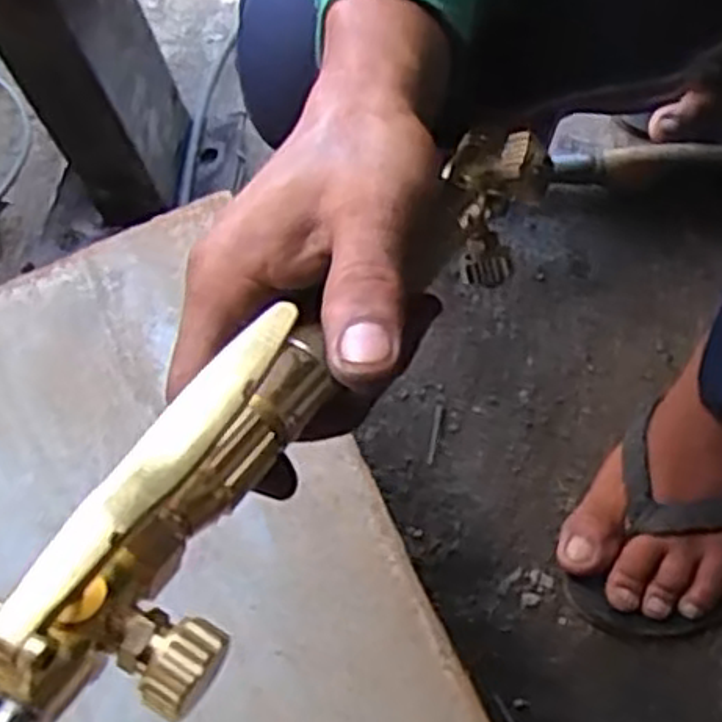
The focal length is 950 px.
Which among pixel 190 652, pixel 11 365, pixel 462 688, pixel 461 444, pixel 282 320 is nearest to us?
pixel 190 652

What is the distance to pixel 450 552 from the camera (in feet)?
1.85

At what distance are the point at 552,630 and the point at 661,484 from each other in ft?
0.33

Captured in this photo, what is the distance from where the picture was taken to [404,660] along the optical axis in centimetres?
39.7

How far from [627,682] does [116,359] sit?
0.32 meters

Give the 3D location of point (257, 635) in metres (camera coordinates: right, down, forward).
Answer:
(-0.041, 0.111, 0.408)

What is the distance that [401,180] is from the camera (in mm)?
281

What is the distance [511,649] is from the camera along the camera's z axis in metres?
0.53

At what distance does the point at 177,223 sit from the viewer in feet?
1.63

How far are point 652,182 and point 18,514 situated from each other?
464 millimetres

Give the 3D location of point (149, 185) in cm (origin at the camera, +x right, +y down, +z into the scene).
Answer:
(-14.1, -11.9, 63.6)

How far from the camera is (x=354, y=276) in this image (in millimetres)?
264

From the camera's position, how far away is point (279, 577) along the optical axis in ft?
1.36

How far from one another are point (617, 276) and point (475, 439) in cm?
15.3

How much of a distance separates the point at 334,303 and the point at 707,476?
0.33 metres

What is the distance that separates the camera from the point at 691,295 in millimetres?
630

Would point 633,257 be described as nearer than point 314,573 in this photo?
No

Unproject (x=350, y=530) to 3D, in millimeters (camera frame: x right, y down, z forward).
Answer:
(-4, 72, 422)

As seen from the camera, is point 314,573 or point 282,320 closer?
point 282,320

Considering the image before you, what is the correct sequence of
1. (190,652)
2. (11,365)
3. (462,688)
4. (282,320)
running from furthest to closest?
(11,365) > (462,688) > (282,320) > (190,652)

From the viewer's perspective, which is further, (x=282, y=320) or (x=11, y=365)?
(x=11, y=365)

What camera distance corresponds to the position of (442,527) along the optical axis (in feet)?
1.88

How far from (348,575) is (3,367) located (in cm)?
20.1
